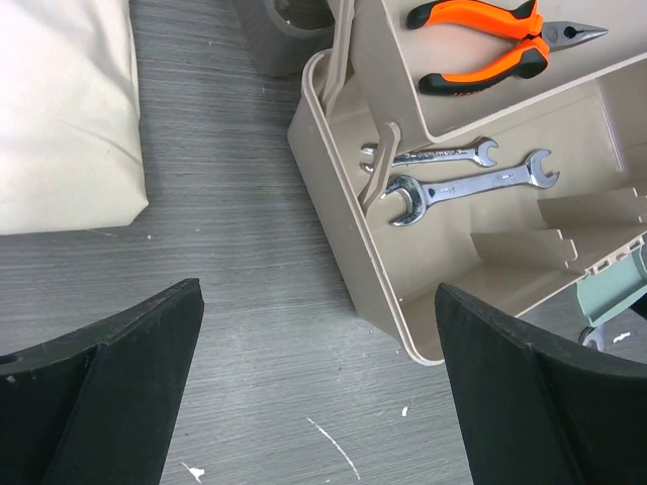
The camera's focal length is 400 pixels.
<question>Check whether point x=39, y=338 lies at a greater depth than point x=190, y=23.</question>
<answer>No</answer>
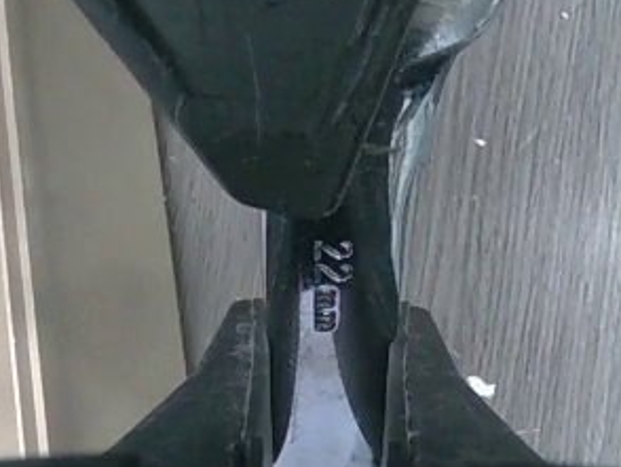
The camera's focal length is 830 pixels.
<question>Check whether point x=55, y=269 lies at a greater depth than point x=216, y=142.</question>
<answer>Yes</answer>
